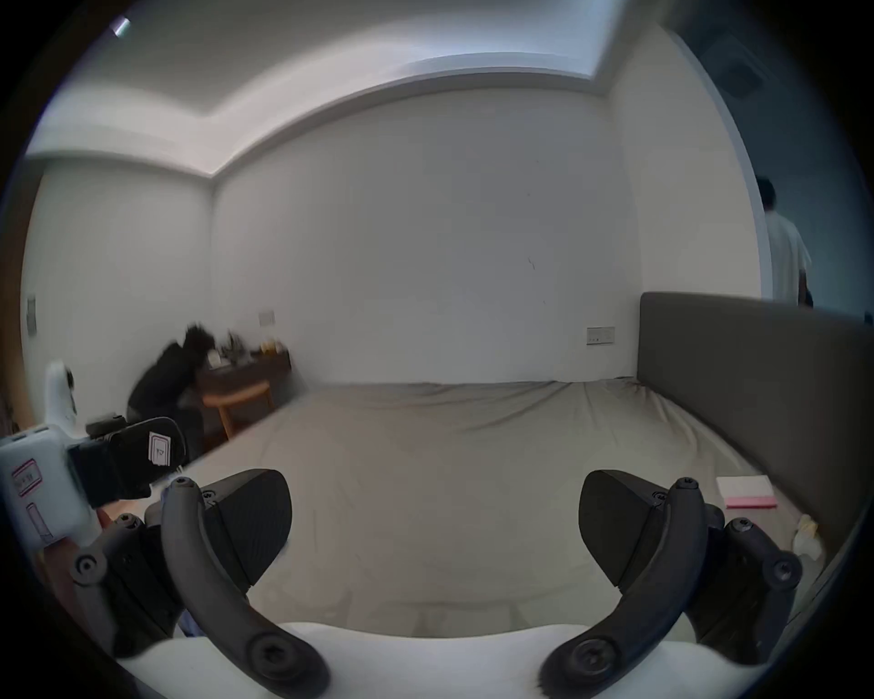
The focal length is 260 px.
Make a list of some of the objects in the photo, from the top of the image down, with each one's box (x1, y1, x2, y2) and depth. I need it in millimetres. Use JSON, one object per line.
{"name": "white wall socket", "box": [259, 309, 274, 327], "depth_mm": 1621}
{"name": "white wall socket", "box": [587, 326, 615, 345], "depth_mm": 1268}
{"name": "brown wooden desk", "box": [195, 350, 291, 395], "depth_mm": 1161}
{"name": "wooden stool", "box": [202, 381, 274, 440], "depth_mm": 1060}

